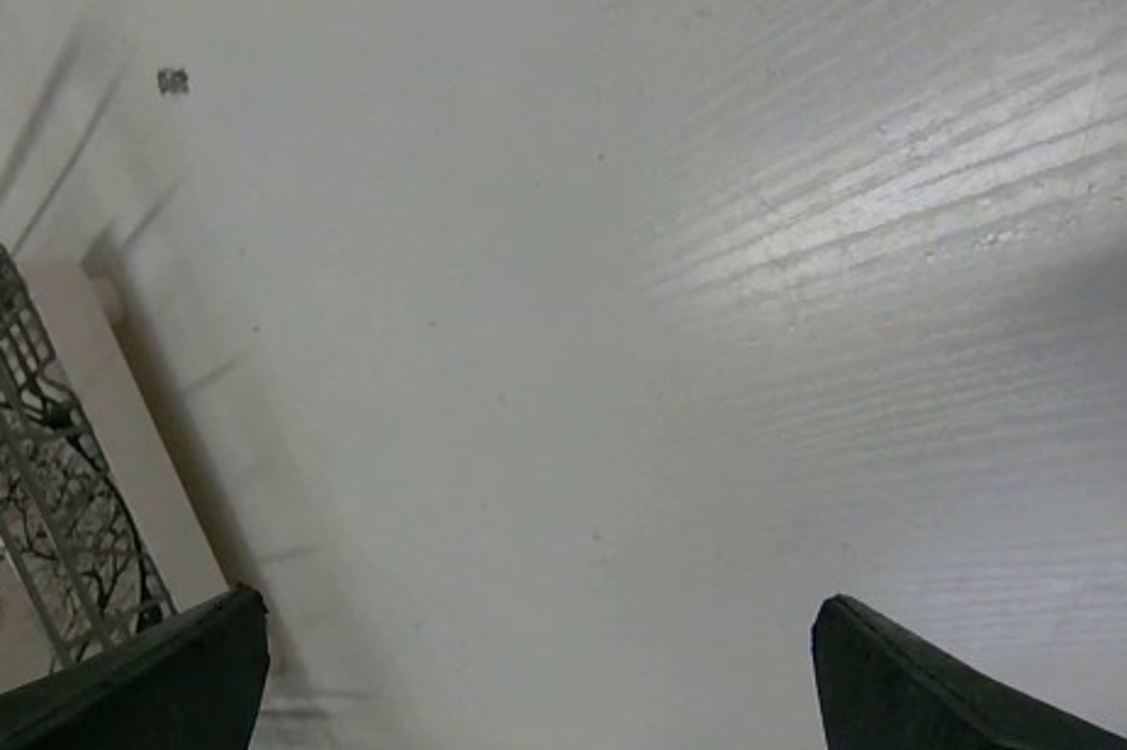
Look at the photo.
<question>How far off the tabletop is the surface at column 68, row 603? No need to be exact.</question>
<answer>9 centimetres.</answer>
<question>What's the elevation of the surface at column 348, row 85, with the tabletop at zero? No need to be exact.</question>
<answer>0 centimetres.</answer>
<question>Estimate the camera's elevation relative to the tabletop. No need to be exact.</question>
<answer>23 centimetres.</answer>
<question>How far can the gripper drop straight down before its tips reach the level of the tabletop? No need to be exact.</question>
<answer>14 centimetres.</answer>
